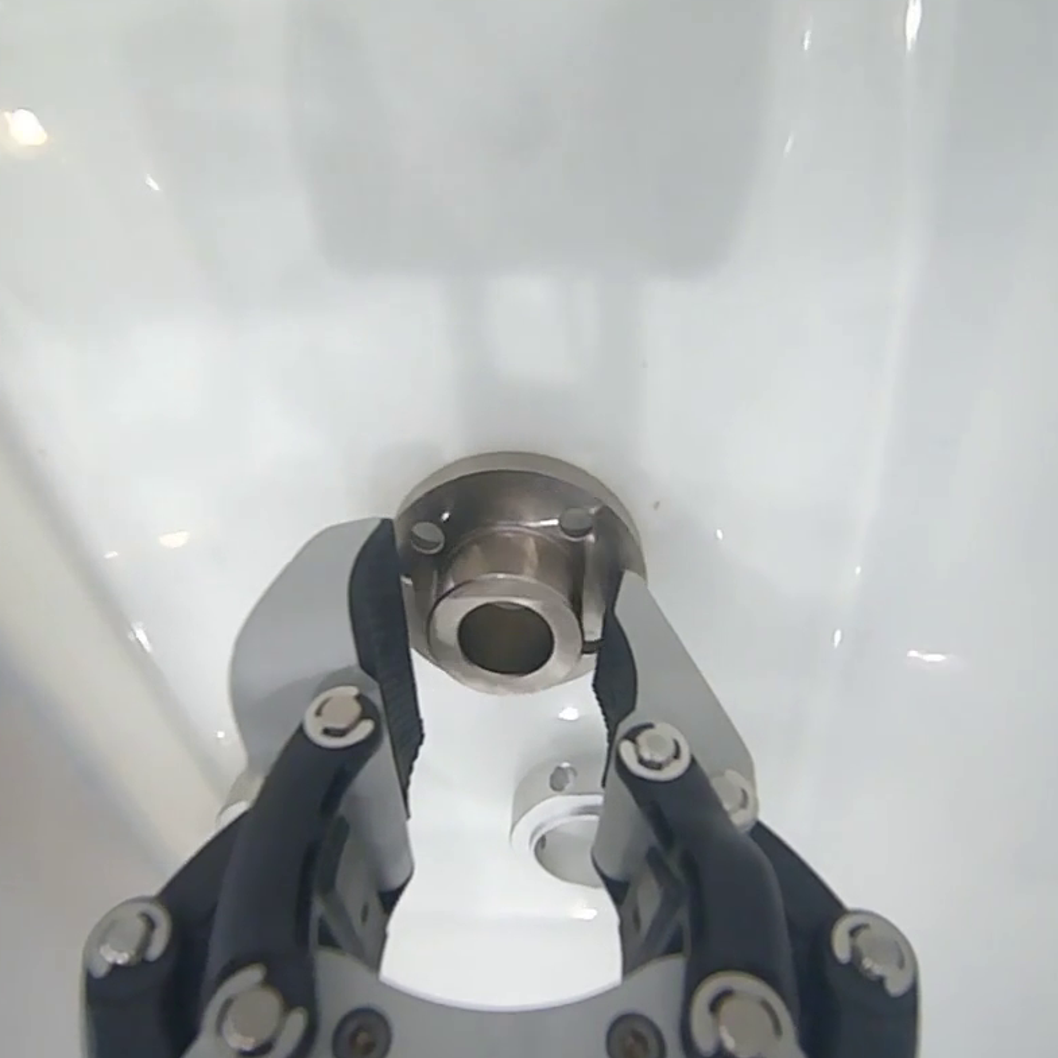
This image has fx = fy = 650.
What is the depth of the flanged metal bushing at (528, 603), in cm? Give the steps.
Physical size ~ 4.7 cm
Edge pixels: (504, 453), (542, 689)
Apparent size = sqrt((542 - 504)**2 + (689 - 453)**2) = 239 px
Depth = focal length * physical size / apparent size = 650 * 4.7 / 239 = 12.8 cm
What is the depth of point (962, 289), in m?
0.10
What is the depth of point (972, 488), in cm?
12.1
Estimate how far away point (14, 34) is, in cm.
9.2
